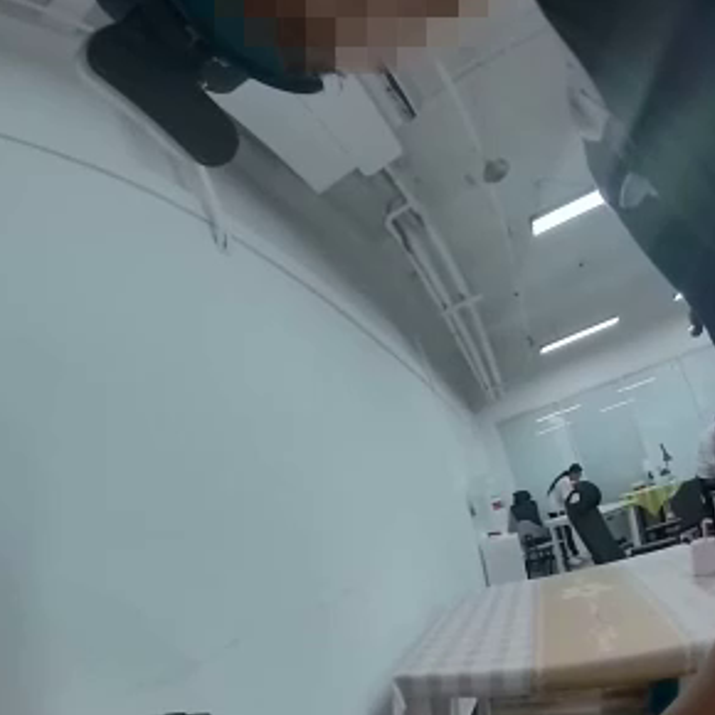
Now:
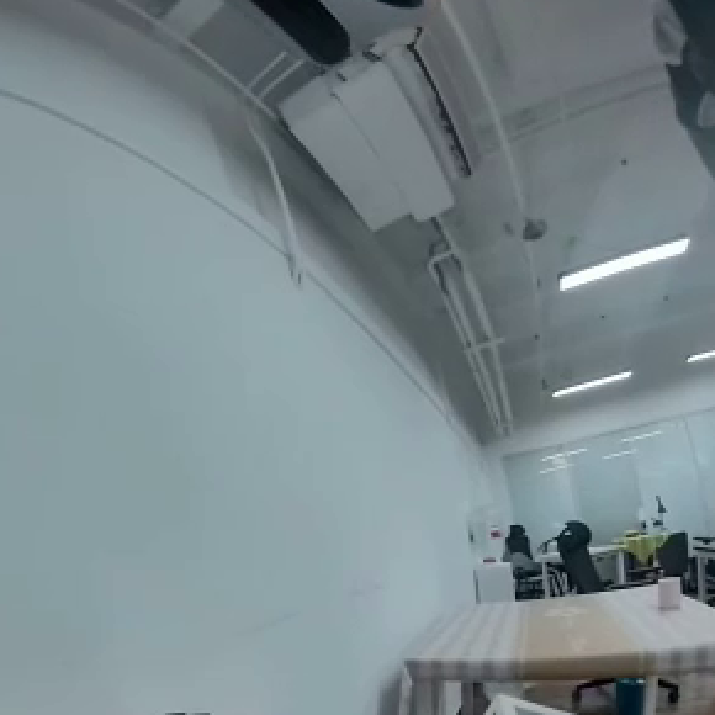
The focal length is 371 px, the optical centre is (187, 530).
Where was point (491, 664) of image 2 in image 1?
[501, 676]
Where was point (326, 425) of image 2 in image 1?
[267, 404]
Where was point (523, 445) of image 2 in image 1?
[517, 407]
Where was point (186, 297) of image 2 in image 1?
[49, 274]
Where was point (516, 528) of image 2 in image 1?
[520, 495]
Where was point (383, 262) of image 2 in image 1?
[340, 228]
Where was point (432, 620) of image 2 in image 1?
[434, 612]
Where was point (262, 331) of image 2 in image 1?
[167, 303]
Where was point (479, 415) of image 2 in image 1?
[465, 380]
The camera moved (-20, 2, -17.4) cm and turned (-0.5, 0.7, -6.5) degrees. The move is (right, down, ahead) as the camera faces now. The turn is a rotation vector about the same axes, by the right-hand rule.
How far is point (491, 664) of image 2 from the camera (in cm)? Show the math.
Match in image 1: (501, 676)
Lens distortion: too large to triangulate
Estimated depth ≈ 82.9 cm
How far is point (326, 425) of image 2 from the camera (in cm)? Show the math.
Match in image 1: (267, 404)
Lens distortion: too large to triangulate
Estimated depth ≈ 108.1 cm
